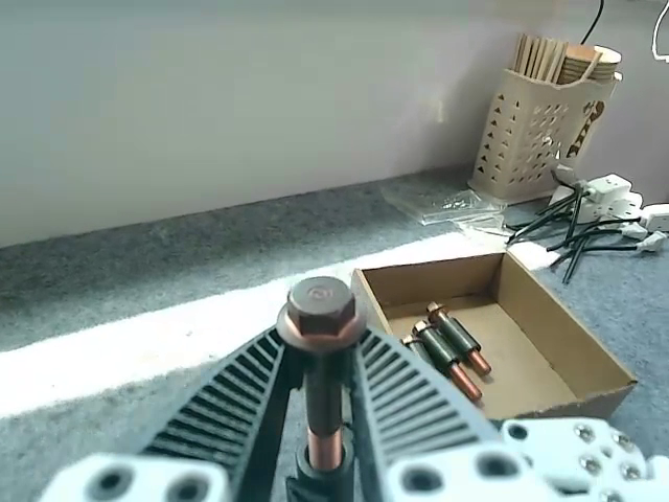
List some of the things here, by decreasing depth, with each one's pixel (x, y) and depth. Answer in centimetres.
- clear plastic bag: [428, 200], 59.0 cm
- beige plastic basket: [528, 120], 54.5 cm
- cardboard box: [544, 362], 38.6 cm

